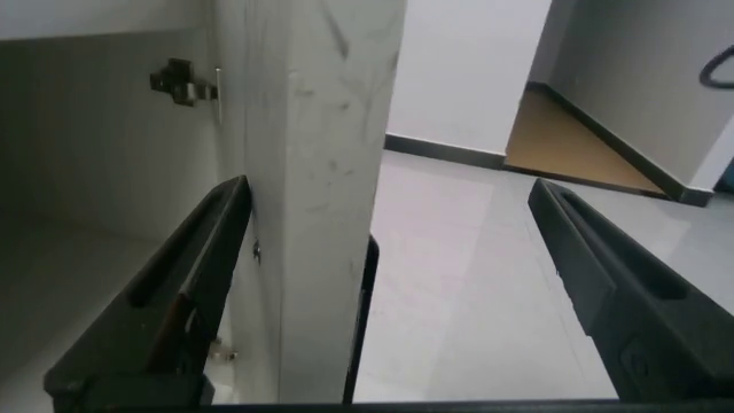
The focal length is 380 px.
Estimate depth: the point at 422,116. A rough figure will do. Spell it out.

five feet

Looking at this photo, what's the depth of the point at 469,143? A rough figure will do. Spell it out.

five feet

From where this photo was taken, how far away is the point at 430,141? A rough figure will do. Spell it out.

five feet

